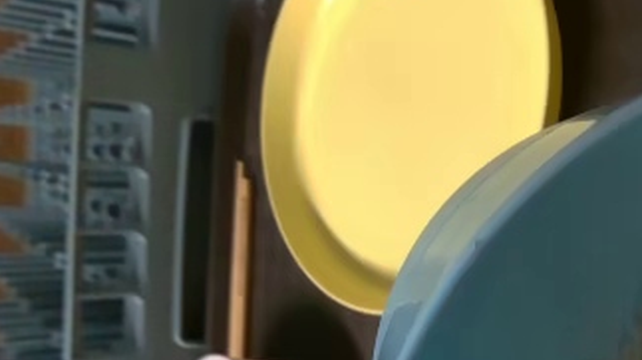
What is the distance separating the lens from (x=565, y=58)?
8.78 inches

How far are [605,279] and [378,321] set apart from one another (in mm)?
191

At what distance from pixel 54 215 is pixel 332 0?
51.5cm

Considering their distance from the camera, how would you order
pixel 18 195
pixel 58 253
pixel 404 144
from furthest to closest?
pixel 18 195 > pixel 58 253 > pixel 404 144

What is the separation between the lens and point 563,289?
11.7 cm

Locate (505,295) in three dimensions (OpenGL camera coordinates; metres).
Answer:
(0.033, -0.021, -0.113)

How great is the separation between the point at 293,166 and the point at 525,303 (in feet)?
0.791

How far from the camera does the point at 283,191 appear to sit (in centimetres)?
34.5

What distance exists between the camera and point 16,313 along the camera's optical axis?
27.09 inches

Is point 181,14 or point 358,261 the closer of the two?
point 358,261

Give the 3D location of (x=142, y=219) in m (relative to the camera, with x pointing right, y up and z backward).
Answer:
(-0.110, -0.025, -0.406)

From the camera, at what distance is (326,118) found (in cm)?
33.4

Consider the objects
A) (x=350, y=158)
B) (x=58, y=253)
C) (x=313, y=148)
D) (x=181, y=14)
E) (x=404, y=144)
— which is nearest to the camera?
(x=404, y=144)

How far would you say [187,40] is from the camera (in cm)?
41.5

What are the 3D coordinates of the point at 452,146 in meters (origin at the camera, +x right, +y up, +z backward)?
(0.054, 0.014, -0.262)

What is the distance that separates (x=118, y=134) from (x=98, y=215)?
1.99 inches

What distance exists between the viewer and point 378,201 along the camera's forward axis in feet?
0.980

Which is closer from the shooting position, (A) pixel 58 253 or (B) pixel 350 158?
(B) pixel 350 158

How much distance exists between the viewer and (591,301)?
0.120 metres

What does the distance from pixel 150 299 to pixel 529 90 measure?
278 mm

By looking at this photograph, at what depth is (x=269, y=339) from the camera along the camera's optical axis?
38.4 centimetres

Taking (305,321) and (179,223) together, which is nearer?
(305,321)

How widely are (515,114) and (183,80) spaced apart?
9.56 inches
